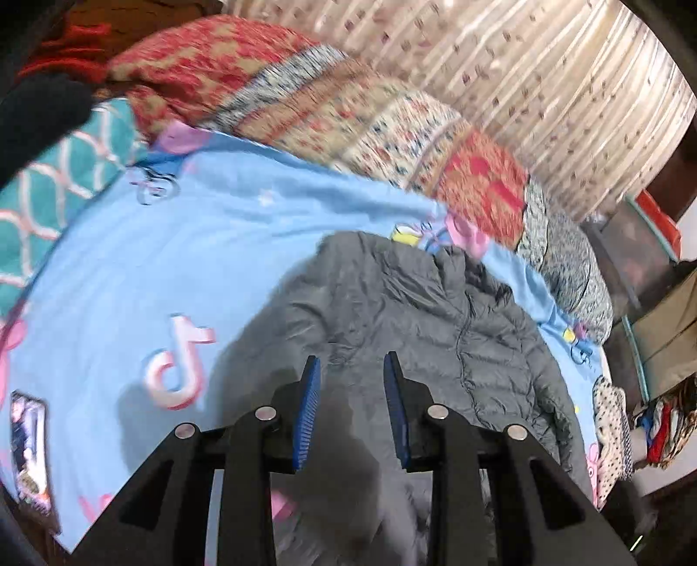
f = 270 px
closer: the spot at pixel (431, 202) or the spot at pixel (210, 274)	spot at pixel (210, 274)
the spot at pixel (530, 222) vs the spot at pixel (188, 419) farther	spot at pixel (530, 222)
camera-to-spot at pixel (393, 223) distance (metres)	0.444
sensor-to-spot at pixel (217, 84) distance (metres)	0.352
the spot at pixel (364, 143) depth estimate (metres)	0.444
